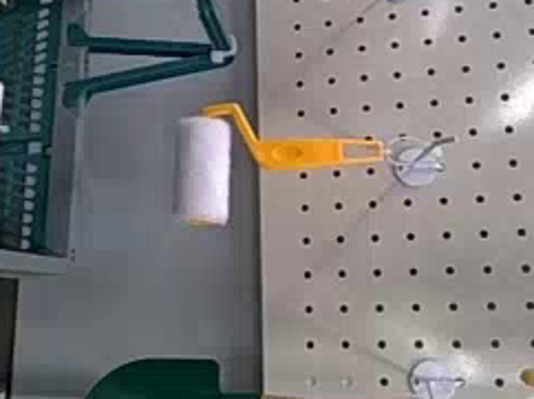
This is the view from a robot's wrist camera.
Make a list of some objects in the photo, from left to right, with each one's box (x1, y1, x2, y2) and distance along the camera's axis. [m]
1. yellow paint roller: [177, 104, 386, 225]; 0.354 m
2. white pegboard hook: [386, 134, 457, 187]; 0.404 m

